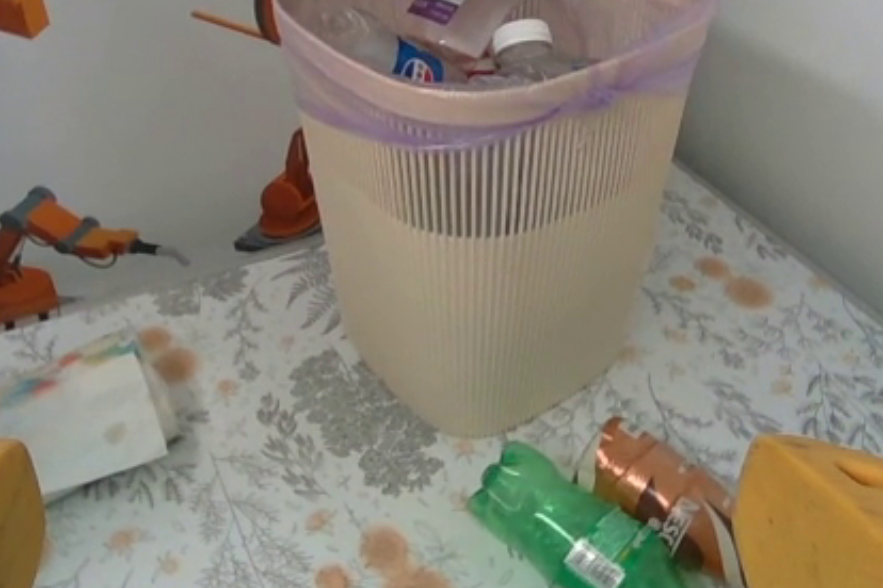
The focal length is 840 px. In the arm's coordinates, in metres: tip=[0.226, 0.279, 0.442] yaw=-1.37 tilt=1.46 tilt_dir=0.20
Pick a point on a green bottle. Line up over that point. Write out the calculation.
Green bottle: at (591, 535)
Going straight down, the gripper lands: below the picture
Error right in the picture ≈ 0.112 m
Error up in the picture ≈ 0.234 m
Picture right, in the arm's axes = (cos(yaw), sin(yaw)) = (cos(-1.37), sin(-1.37)) = (0.199, -0.980)
Picture up, in the arm's axes = (-sin(yaw), cos(yaw)) = (0.980, 0.199)
Move = error right × picture right + error up × picture up = 0.112 × (0.199, -0.980) + 0.234 × (0.980, 0.199) = (0.252, -0.063) m
New position = tip + move = (0.226, 0.279) + (0.252, -0.063) = (0.478, 0.216) m
Distance to move = √(0.252² + (-0.063)²) = 0.260 m
Lined up before moving (within 0.02 m)? 0.260 ≥ 0.02, so no
